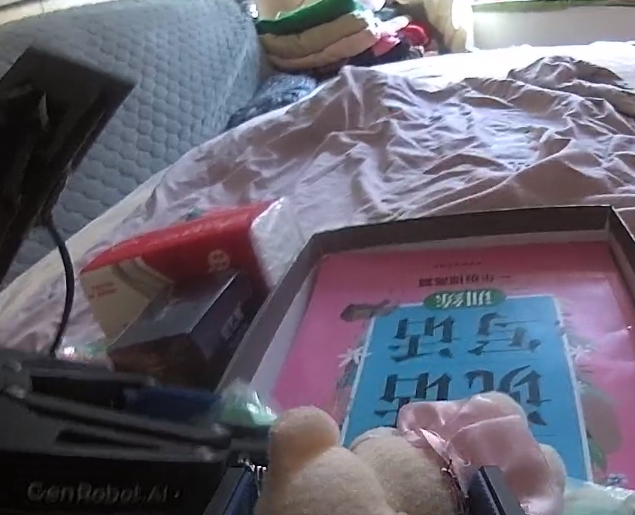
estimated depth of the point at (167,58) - 131 cm.
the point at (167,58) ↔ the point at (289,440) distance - 146 cm.
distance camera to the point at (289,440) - 11 cm.
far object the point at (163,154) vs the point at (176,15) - The point at (176,15).
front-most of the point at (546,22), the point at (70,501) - The point at (70,501).
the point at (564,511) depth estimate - 11 cm.
